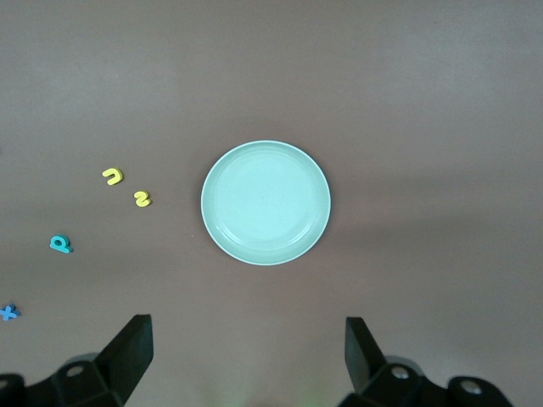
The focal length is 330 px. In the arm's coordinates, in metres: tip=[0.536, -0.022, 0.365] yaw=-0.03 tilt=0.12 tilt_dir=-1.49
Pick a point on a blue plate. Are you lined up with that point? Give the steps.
Blue plate: at (266, 191)
Where the gripper would land: (261, 189)
Offset right in the image ≈ 0.009 m
Offset up in the image ≈ -0.002 m
Image right, in the arm's axes = (cos(yaw), sin(yaw)) = (cos(-0.03), sin(-0.03)) = (1.000, -0.030)
Image up, in the arm's axes = (-sin(yaw), cos(yaw)) = (0.030, 1.000)
Move = offset right · image right + offset up · image up = 0.009 · (1.000, -0.030) + (-0.002) · (0.030, 1.000) = (0.009, -0.002) m
Goal = tip + move = (0.536, -0.022) + (0.009, -0.002) = (0.545, -0.024) m
Distance to move = √(0.009² + (-0.002)²) = 0.009 m
Lined up (within 0.02 m)? 0.009 < 0.02, so yes
